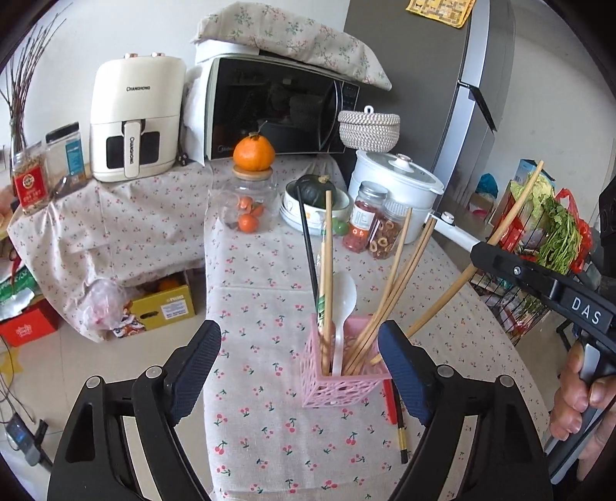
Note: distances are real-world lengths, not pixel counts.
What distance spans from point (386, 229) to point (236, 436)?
44.8 cm

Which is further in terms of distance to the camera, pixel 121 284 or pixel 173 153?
pixel 173 153

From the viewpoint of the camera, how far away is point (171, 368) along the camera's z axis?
0.237 ft

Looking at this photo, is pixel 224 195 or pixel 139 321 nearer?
pixel 224 195

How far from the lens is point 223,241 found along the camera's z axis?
45.4cm

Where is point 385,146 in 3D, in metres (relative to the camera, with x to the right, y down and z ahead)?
(0.219, -0.293, 0.532)

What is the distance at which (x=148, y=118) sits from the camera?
358mm

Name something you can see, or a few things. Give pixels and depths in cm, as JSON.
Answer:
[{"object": "microwave", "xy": [277, 108], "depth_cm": 49.6}, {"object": "squash", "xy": [315, 204], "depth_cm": 49.8}, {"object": "white spoon", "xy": [342, 308], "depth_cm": 23.6}, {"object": "white pot", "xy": [400, 193], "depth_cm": 46.3}, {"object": "red chopstick", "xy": [394, 416], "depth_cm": 24.3}, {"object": "pink lattice basket", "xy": [340, 380], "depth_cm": 18.7}]

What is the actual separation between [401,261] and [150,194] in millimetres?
615

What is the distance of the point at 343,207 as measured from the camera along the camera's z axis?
518 millimetres

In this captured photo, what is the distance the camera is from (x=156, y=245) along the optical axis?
516 mm

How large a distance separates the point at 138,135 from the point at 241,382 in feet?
1.522

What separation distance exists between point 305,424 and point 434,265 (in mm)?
491

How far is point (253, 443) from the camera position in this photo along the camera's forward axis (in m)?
0.200

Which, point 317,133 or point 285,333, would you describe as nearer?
point 285,333

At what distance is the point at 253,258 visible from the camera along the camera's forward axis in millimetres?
434

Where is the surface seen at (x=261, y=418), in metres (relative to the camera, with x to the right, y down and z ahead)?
(-0.046, 0.183, 0.227)

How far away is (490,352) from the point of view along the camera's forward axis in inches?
13.23
